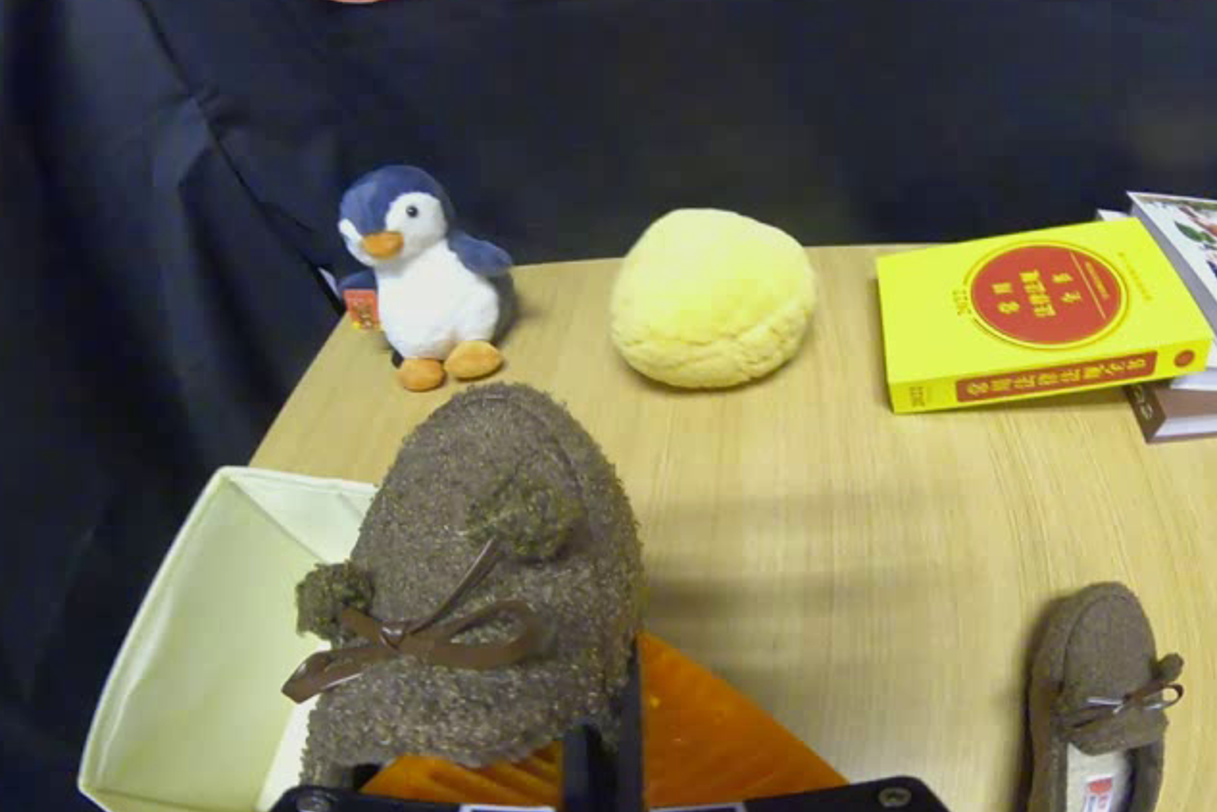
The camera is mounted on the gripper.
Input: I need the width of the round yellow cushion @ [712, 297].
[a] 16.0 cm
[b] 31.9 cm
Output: a
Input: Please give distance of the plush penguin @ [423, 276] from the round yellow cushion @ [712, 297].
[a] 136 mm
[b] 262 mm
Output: b
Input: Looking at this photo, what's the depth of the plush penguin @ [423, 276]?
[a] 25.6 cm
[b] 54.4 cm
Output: b
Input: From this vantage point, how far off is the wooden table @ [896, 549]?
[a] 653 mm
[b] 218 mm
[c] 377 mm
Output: c
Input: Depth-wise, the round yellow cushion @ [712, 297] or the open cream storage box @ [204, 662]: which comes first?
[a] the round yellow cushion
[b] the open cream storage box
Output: b
